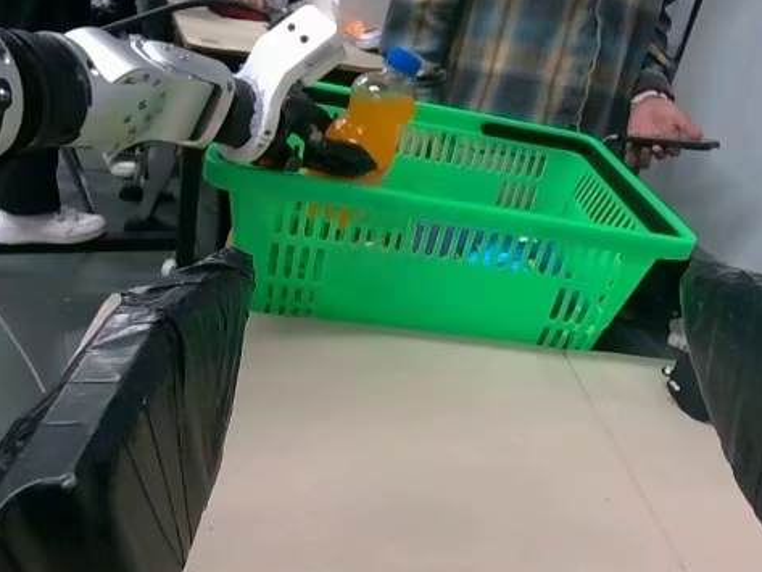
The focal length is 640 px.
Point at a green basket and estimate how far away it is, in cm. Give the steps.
Pixel: (542, 271)
Edge pixels: (231, 194), (689, 250)
Size in the image = √((689 - 231)² + (250 - 194)²) = 461 px
True size ≈ 39.6 cm
Distance = focal length × true size / size in the image = 640 × 39.6 / 461 = 55.0 cm
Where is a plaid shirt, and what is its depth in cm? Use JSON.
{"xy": [538, 10], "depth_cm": 88.7}
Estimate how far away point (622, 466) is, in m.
0.450
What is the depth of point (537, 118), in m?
0.934
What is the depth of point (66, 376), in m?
0.064
